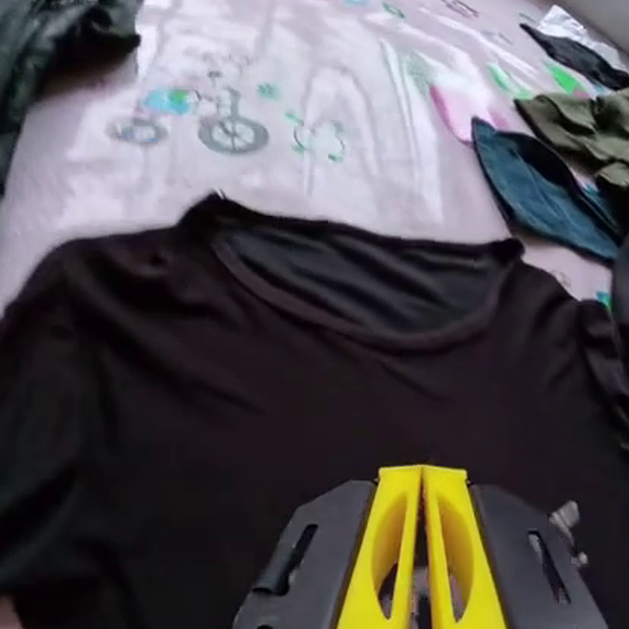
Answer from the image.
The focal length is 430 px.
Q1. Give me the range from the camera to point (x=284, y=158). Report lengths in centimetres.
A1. 40.3 centimetres

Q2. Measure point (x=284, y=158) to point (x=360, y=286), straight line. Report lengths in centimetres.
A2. 15.0 centimetres

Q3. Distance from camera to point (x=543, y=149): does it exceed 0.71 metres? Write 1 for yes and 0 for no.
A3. 0

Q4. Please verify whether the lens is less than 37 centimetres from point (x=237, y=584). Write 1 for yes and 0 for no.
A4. 1

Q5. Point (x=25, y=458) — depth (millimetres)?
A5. 211 millimetres

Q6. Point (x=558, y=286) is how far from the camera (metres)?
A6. 0.422 metres

